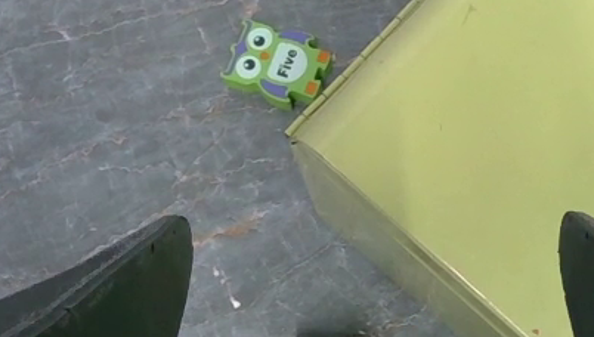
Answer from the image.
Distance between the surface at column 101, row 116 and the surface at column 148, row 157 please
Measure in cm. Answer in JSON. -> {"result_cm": 4.8}
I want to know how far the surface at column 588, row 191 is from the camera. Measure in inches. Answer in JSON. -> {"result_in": 9.6}
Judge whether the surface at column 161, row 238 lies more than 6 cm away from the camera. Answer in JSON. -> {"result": true}
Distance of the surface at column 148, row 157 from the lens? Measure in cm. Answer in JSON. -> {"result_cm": 46.4}
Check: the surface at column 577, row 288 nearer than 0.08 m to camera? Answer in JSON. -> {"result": false}
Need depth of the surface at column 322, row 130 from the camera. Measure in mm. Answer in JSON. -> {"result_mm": 248}
